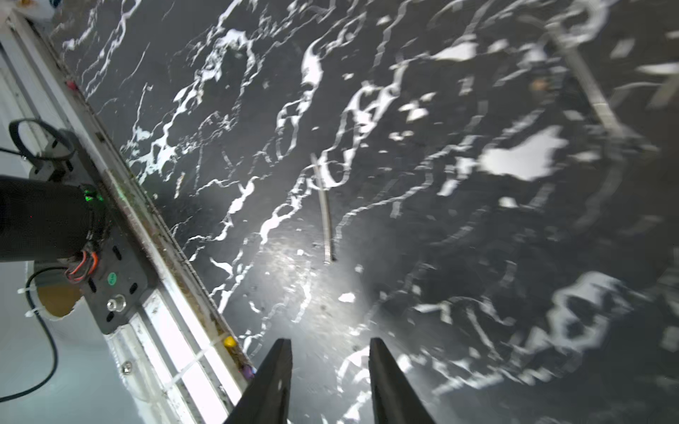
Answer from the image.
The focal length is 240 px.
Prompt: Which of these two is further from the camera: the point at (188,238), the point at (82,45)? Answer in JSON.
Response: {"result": "point at (82,45)"}

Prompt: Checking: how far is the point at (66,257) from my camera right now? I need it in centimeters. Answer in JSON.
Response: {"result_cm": 20.7}

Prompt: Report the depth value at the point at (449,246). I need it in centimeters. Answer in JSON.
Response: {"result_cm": 14.5}

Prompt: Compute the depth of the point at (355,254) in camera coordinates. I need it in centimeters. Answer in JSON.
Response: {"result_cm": 16.1}

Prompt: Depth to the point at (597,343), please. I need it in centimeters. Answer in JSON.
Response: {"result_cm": 12.2}

